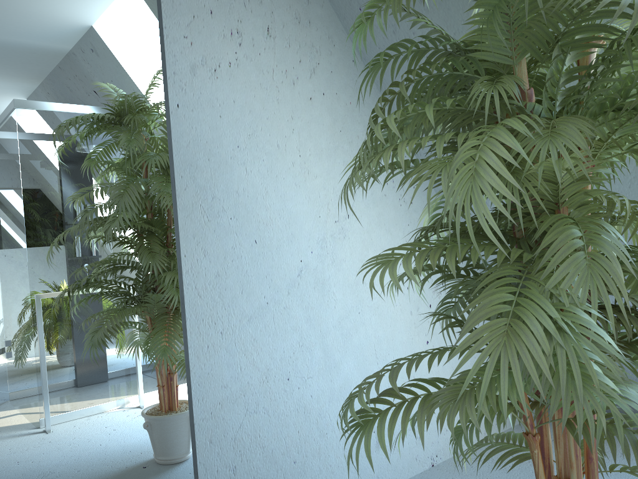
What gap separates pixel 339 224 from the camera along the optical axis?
2.23m

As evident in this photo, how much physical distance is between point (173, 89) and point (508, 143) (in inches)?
50.5

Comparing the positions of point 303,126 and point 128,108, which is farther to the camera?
point 303,126

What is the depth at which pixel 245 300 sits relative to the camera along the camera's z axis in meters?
1.93

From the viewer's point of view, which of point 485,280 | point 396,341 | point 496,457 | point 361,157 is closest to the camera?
point 485,280

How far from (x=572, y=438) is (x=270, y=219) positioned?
1216mm

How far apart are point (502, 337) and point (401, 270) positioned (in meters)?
1.62

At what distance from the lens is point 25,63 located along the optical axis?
1.54m

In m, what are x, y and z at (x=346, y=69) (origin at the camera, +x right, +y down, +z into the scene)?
(0.11, -0.70, 2.29)

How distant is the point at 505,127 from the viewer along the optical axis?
0.97 meters

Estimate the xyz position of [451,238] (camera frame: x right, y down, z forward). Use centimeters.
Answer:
(26, 0, 109)

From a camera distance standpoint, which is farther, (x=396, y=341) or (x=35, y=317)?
(x=396, y=341)

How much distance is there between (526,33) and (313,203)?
1.19 metres

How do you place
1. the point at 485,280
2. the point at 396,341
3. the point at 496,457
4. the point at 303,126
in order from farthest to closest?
the point at 496,457 > the point at 396,341 > the point at 303,126 > the point at 485,280

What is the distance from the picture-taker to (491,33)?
1150mm

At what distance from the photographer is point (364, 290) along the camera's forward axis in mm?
2294

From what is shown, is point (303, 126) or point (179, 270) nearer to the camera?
point (179, 270)

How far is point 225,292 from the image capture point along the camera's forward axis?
6.18 ft

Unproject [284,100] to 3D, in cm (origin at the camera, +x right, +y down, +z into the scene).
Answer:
(-13, -52, 208)

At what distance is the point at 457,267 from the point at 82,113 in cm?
116

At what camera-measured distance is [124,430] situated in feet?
5.46

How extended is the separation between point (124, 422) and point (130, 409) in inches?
1.6

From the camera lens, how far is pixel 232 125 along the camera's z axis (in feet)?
6.34
